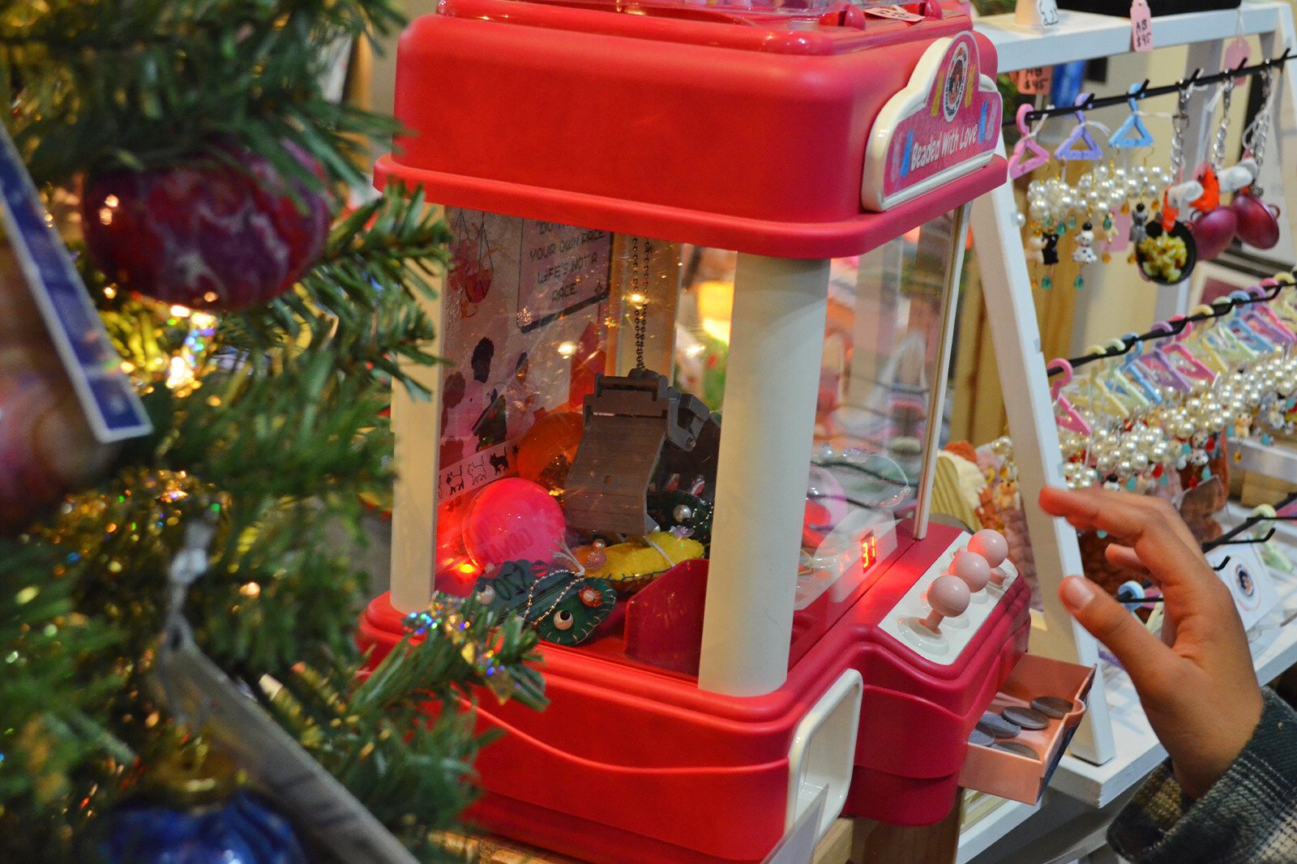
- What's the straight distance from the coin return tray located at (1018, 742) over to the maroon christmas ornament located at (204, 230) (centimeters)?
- 51.2 centimeters
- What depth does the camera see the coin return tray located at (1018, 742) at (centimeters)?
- 89.3 centimeters
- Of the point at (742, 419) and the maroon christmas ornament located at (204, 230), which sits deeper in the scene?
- the point at (742, 419)
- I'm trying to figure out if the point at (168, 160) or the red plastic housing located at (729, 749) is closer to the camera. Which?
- the point at (168, 160)
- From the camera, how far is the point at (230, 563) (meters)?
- 0.545 meters
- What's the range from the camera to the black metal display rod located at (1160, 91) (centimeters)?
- 121.2 centimeters
